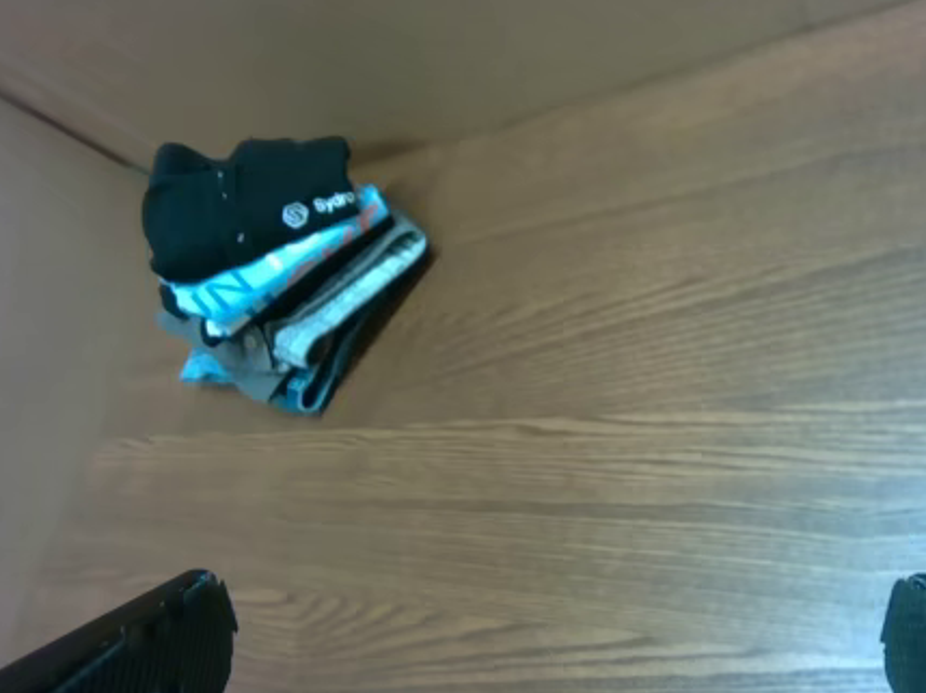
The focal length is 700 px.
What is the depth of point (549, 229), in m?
0.700
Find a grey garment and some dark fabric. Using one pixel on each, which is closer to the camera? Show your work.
Grey garment: pixel (387, 257), depth ~ 73.1 cm
Dark fabric: pixel (214, 201), depth ~ 66.0 cm
Compare the depths: 66.0 < 73.1
Answer: dark fabric
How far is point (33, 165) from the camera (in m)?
0.901
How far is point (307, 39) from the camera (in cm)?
73.5
